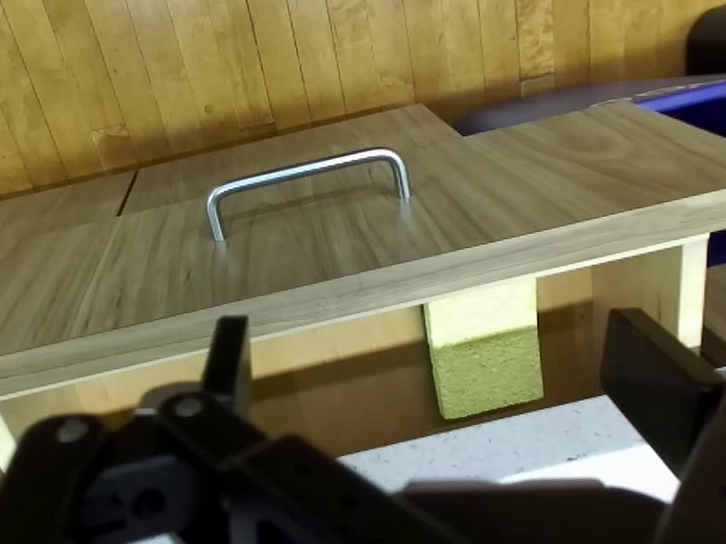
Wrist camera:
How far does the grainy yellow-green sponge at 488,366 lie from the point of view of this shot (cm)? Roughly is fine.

Roughly 43cm

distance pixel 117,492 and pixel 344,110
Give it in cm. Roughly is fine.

Roughly 101cm

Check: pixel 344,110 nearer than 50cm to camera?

No

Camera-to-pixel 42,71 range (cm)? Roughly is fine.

Roughly 96cm

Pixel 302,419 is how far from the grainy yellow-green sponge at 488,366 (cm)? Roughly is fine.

Roughly 13cm

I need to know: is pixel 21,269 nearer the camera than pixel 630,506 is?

No

